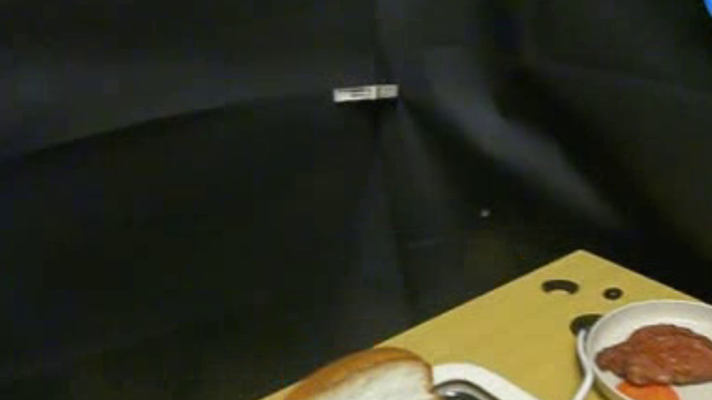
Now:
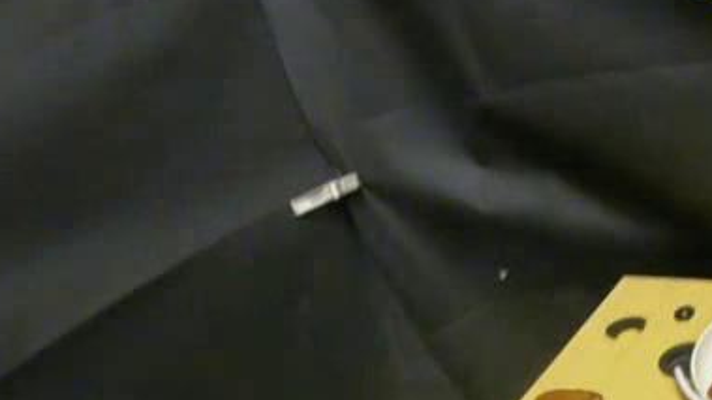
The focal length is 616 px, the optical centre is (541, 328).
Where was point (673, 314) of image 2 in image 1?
[603, 291]
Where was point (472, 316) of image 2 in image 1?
[443, 239]
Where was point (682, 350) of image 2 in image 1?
[592, 318]
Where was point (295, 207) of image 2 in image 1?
[336, 96]
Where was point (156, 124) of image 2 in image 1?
out of view
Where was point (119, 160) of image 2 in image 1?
[206, 15]
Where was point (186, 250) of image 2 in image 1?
[227, 106]
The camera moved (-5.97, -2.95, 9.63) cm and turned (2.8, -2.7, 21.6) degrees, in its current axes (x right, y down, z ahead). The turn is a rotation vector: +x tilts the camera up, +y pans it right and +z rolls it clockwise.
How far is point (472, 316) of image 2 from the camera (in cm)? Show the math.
Same point in image 1: (443, 239)
Lens distortion: too large to triangulate
Depth by eye ≈ 99.1 cm
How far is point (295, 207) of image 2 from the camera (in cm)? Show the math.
Same point in image 1: (336, 96)
Lens distortion: too large to triangulate
Depth by eye ≈ 79.0 cm
